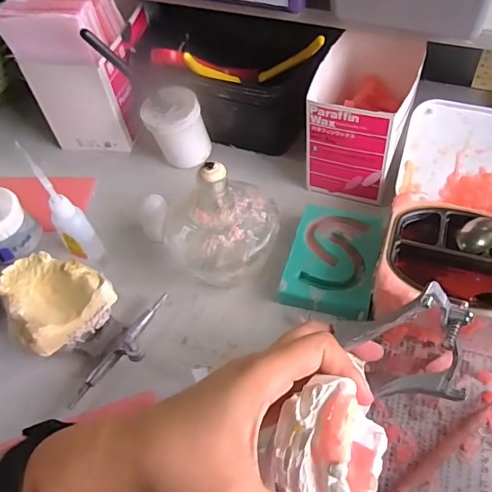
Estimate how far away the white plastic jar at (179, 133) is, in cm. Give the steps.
Opposite edges: (157, 91), (202, 164)
True span: about 8.7 cm
Apparent span = sqrt((202 - 157)^2 + (164 - 91)^2) = 86 px
Focal length: about 440 px
Distance from the camera = focal length * true span / apparent span = 440 * 8.7 / 86 = 44.5 cm
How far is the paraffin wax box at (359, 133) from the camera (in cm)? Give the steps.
Opposite edges: (379, 34), (333, 195)
True span: about 17.2 cm
Apparent span = sqrt((379 - 333)^2 + (195 - 34)^2) = 167 px
Distance from the camera = focal length * true span / apparent span = 440 * 17.2 / 167 = 45.3 cm
